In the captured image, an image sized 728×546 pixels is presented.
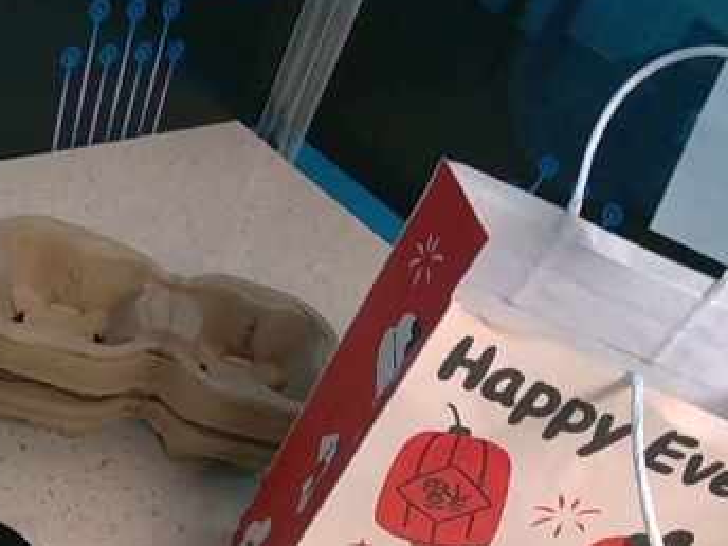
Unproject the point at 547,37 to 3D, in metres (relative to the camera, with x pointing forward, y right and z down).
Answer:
(0.744, 0.159, -0.204)

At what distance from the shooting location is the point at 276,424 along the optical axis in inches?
17.60

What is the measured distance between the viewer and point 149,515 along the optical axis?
1.504ft

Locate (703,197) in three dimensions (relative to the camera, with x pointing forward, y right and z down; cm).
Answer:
(25.4, 10.2, -2.2)

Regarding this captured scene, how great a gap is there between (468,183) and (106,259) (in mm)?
239

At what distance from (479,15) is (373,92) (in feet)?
0.45

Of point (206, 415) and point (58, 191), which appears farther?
point (58, 191)

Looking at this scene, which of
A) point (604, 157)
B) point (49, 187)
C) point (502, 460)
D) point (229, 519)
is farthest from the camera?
point (604, 157)

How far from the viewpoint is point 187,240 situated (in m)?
0.68

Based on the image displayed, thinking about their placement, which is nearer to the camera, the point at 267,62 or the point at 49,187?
the point at 49,187

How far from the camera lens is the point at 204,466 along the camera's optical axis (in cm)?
50.2

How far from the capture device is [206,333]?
1.667ft

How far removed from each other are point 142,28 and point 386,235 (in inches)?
12.01

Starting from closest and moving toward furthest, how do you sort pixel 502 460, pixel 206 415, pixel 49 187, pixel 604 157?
pixel 502 460, pixel 206 415, pixel 49 187, pixel 604 157

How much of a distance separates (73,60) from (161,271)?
0.27 m

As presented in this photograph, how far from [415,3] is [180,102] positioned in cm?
24.2

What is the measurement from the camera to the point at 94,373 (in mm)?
416

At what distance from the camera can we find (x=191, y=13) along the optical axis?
730 millimetres

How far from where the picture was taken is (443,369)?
10.33 inches

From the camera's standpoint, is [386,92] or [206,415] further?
[386,92]

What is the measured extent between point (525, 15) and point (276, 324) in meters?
0.40

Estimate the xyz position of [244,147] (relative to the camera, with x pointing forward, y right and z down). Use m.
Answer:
(0.842, -0.121, -0.125)

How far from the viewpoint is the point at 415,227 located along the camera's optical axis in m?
0.34
